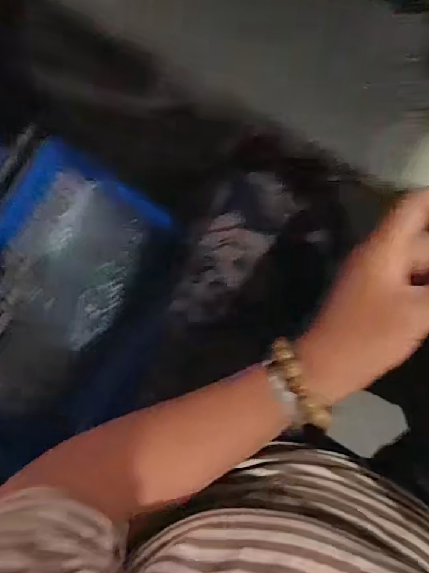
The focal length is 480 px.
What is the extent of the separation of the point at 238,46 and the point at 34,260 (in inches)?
13.50

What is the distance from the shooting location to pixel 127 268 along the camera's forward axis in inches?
24.92

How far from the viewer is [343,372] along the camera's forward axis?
27.8 cm

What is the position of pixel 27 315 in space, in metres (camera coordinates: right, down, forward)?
(-0.242, 0.043, 0.630)

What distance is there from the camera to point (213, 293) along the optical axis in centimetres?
43.7

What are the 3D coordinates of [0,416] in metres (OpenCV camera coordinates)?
(-0.293, 0.183, 0.648)

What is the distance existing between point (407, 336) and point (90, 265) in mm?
456

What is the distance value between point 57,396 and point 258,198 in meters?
0.43

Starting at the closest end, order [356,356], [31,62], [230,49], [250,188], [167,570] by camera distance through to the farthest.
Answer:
[167,570] < [356,356] < [250,188] < [230,49] < [31,62]

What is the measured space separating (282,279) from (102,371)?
1.137ft

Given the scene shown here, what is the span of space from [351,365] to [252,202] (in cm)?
18.9

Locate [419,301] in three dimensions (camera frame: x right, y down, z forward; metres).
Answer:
(0.121, 0.010, 0.276)

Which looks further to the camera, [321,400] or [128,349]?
[128,349]

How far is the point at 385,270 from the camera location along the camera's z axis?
0.28 meters

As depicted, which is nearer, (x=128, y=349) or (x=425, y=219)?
(x=425, y=219)

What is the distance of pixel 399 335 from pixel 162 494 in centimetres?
18.4

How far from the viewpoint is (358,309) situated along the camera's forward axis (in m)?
0.28

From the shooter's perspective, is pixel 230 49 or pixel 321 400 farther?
pixel 230 49

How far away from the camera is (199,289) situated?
1.442ft

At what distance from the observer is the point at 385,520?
362 mm

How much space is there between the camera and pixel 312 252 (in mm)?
432

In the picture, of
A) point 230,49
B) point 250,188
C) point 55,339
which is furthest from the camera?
point 55,339

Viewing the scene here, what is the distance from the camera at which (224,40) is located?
554 mm
